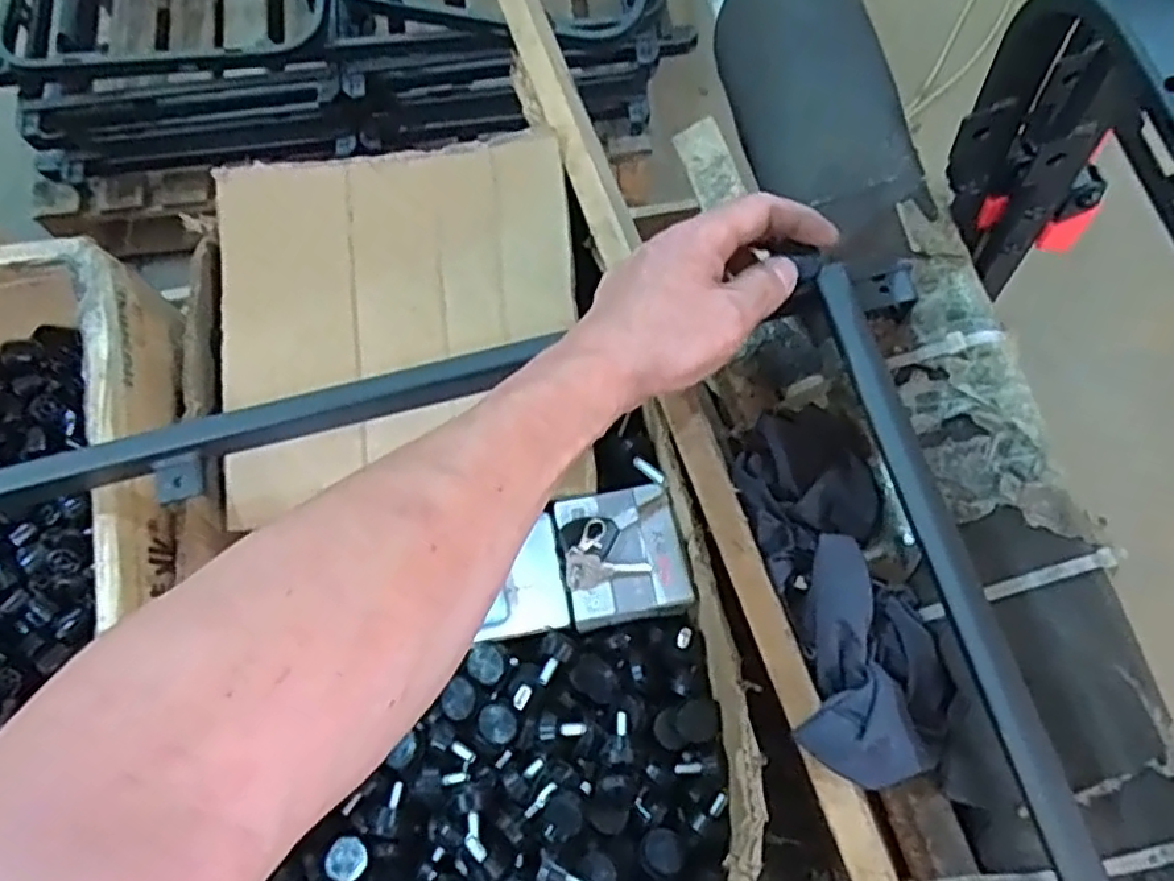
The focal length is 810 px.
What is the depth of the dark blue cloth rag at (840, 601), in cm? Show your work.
Edge pixels: (799, 409), (890, 785)
Actual span ≈ 22.3 cm
Span in pixels = √((890 − 799)² + (785 − 409)²) = 387 px
Depth = focal length × actual span ÷ span in pixels = 810 × 22.3 ÷ 387 = 46.7 cm
